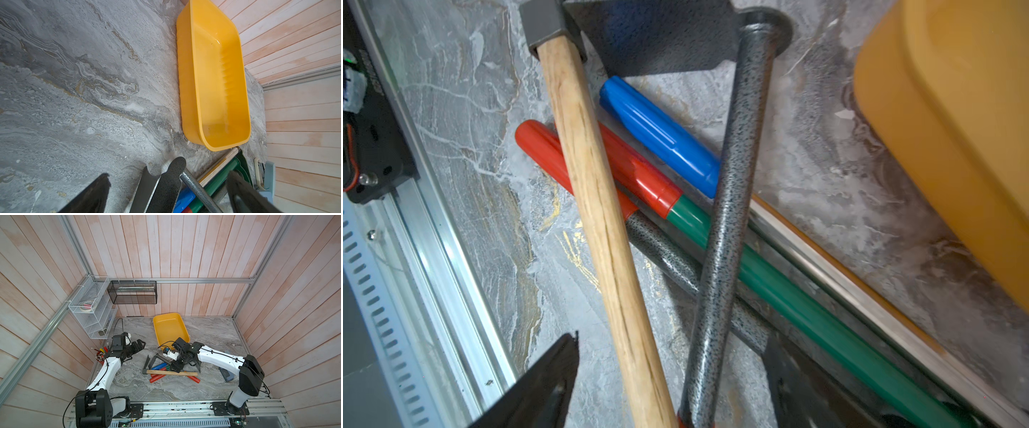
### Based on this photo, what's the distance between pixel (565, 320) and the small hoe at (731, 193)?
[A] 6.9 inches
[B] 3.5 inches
A

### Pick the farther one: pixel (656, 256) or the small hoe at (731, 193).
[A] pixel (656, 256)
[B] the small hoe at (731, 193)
A

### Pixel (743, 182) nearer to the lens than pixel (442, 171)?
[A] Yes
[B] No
A

